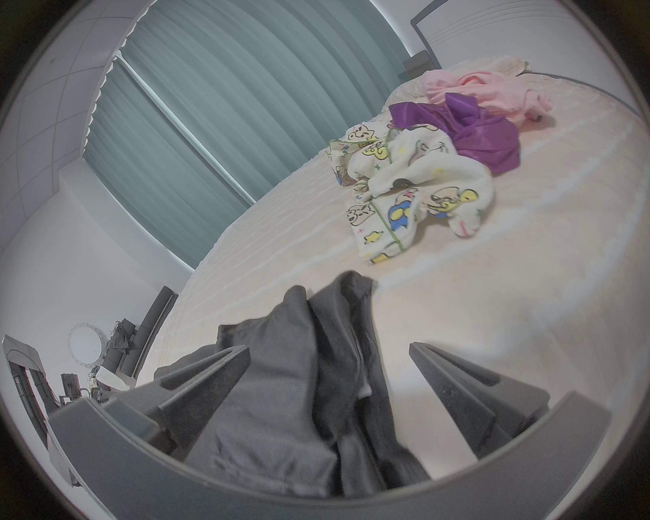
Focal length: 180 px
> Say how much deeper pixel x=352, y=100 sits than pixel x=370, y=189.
around 812 millimeters
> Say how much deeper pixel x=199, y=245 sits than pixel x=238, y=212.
around 250 millimeters
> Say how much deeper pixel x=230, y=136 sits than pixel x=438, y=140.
around 1017 millimeters
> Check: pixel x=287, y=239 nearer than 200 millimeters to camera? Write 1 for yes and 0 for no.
0
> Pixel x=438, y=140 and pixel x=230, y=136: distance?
around 1629 millimeters
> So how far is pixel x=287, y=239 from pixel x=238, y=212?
around 1586 millimeters
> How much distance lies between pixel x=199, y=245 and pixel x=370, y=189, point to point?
around 2329 millimeters
